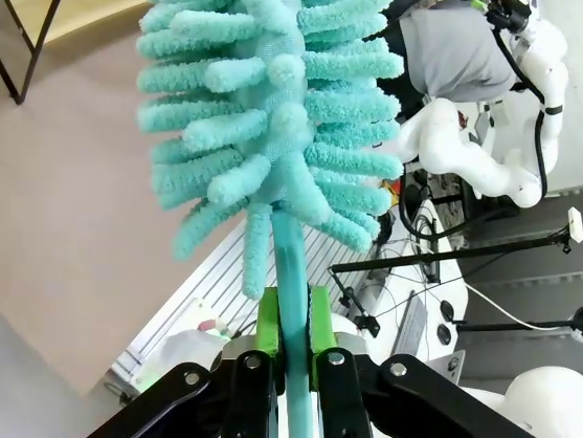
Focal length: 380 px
<question>Which sits closer to the camera, the point at (291,353) or the point at (237,122), in this frame?</question>
<answer>The point at (237,122)</answer>
<question>How far is the point at (517,34) from where the picture was taken (centimeters)?</question>
<answer>Approx. 74.2 centimetres</answer>
<question>Please report the distance between the lens and the point at (139,255). I need it in centimeters.</question>
<answer>Approx. 57.3 centimetres</answer>
<question>What is the depth value of the point at (577,367) (centimeters)?</question>
<answer>Approx. 200.8 centimetres</answer>
<question>Is it the point at (430,137) or the point at (519,274) that's farther from the camera?</question>
<answer>The point at (519,274)</answer>
<question>Estimate the distance that separates the point at (517,34) and the point at (291,353). I need it in centimeters.</question>
<answer>Approx. 97.0 centimetres</answer>
<question>I need the actual distance from the point at (519,274) to the point at (139,255), not the on-screen one. I need it in centimeters.</question>
<answer>Approx. 339.4 centimetres</answer>
<question>How far is the point at (237,122) to the point at (430,137) (centimeters)?</question>
<answer>Approx. 98.6 centimetres</answer>
